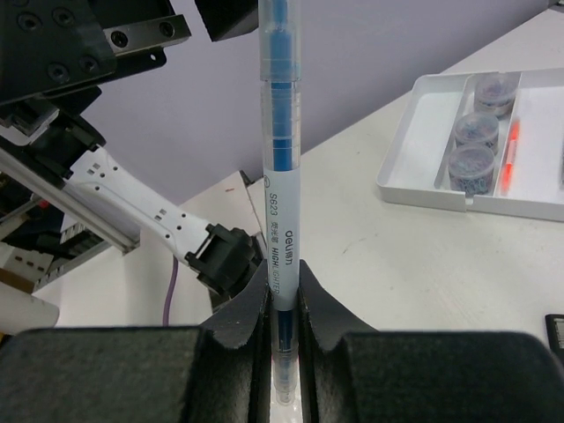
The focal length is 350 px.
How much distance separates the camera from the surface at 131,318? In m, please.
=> 0.644 m
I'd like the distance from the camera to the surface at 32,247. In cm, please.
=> 159.5 cm
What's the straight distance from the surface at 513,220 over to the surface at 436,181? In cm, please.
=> 11.6 cm
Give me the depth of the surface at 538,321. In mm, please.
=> 387 mm
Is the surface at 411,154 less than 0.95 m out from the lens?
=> yes
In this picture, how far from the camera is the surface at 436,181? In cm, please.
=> 52.3 cm
